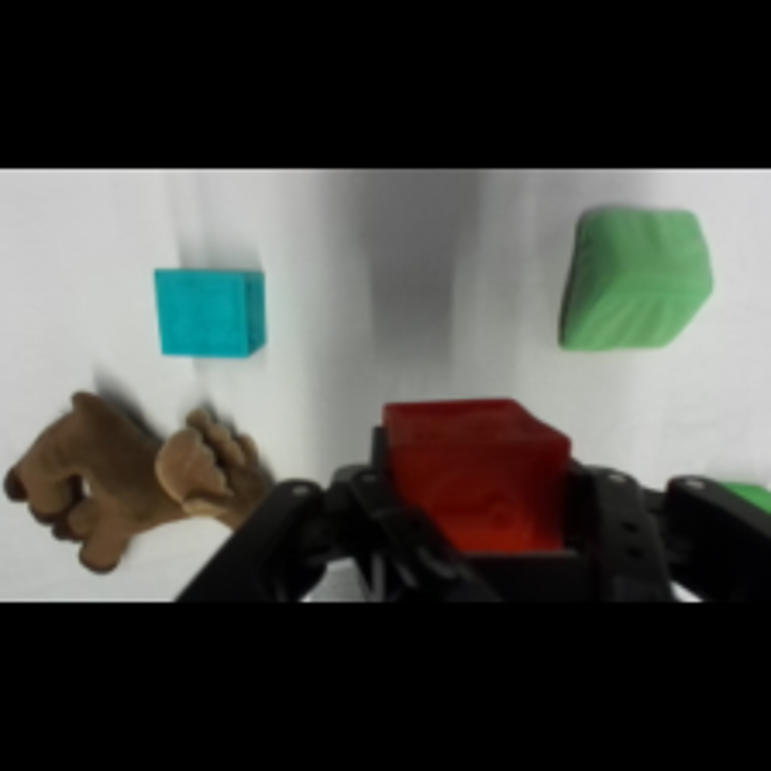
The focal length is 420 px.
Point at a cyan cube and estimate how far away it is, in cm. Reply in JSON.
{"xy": [211, 311], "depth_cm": 26.6}
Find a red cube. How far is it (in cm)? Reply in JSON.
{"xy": [476, 473], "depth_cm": 12.6}
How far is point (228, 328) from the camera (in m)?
0.27
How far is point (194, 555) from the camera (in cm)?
37.2
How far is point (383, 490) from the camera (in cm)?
10.8
